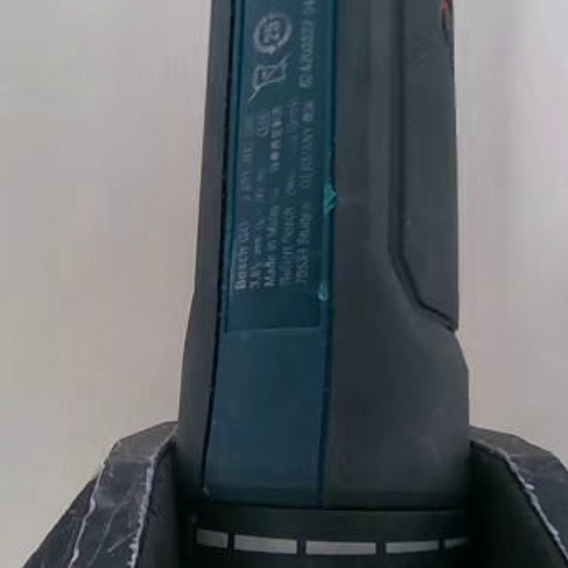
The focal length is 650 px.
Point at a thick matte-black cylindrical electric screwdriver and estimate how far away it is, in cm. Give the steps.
Location: (323, 437)
Edges: (185, 367), (465, 367)
Size in the image = 465 − 185 = 280 px
Physical size ≈ 3.3 cm
Depth = focal length × physical size ÷ size in the image = 650 × 3.3 ÷ 280 = 7.7 cm
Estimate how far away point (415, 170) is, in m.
0.08
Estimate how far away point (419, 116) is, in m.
0.08
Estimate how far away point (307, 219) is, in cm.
7.3
